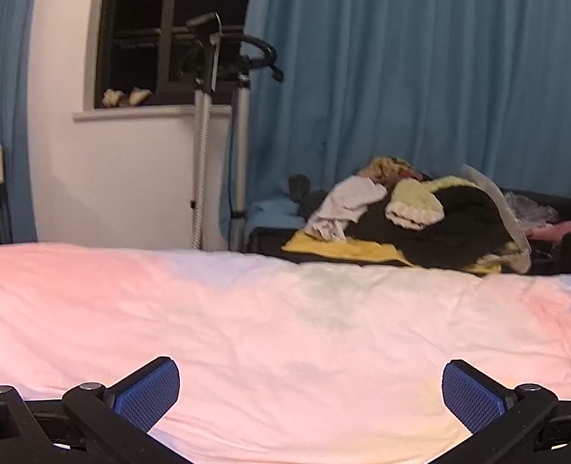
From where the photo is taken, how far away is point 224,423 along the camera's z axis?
12.66 inches

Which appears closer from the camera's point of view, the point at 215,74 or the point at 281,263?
the point at 281,263

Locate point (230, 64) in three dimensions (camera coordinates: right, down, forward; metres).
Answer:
(-0.168, -0.506, 1.166)

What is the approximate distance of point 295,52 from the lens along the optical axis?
140.0 centimetres

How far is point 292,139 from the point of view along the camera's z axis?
151.3 centimetres

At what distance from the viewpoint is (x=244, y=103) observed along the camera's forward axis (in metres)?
1.180

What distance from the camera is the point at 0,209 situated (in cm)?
147.8

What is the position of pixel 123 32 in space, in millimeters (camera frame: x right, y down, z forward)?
(-704, -869, 1537)

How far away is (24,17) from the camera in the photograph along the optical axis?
1.318 meters

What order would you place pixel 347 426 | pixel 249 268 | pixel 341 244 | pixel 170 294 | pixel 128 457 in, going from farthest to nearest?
pixel 341 244, pixel 249 268, pixel 170 294, pixel 347 426, pixel 128 457

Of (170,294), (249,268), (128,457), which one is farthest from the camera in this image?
(249,268)

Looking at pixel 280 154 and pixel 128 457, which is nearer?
pixel 128 457

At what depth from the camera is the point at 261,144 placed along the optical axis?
1501 millimetres

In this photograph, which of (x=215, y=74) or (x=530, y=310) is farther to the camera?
(x=215, y=74)

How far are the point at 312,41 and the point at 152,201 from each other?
87.8 cm

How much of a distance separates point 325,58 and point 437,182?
613mm

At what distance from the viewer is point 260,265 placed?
591mm

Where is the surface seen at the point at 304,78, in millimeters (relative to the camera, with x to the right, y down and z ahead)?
(64, -565, 1444)

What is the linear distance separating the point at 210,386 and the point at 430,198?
98.0 centimetres

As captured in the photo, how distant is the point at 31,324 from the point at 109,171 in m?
1.302

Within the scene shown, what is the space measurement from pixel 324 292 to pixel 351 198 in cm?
74.7

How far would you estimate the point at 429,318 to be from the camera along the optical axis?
1.598ft

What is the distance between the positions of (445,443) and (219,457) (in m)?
0.188
